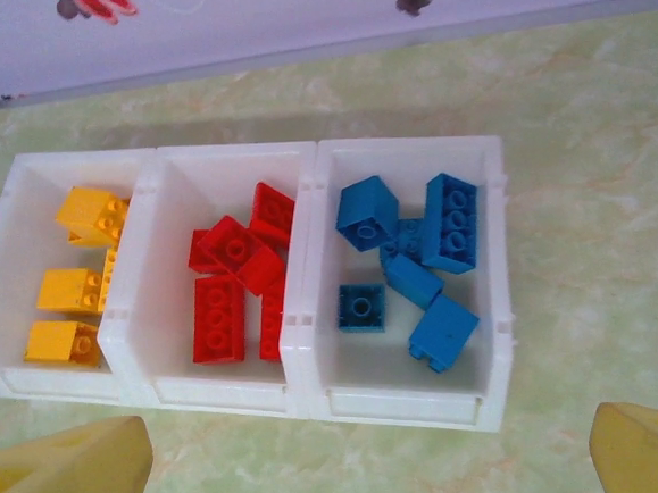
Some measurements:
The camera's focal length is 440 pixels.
The red brick at [218, 314] lies, in relation to the yellow bricks at [66, 291], on the right side of it in the image.
If the red brick at [218, 314] were picked up and set down at the blue bricks at [450, 220], it would have traveled across the image to the right.
Taking the blue bricks at [450, 220] as reference, the white tray at [300, 325] appears on the left side in the photo.
Along the image's vertical axis, the blue bricks at [450, 220] are displaced from the red brick at [218, 314] in this direction: up.
Sliding the blue bricks at [450, 220] over to the white tray at [300, 325] would move it in the image in this vertical direction: down.
